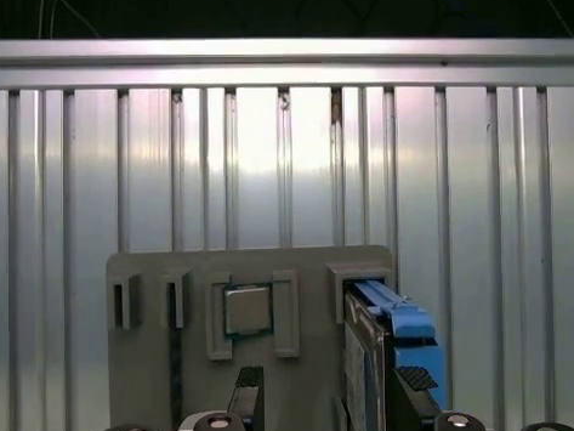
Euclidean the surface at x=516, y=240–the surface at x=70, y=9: 47.6in
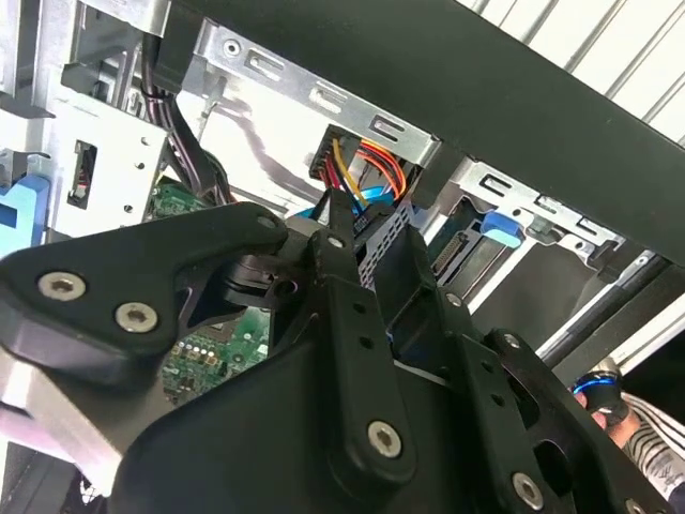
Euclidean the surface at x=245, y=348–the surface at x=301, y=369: 14.0in
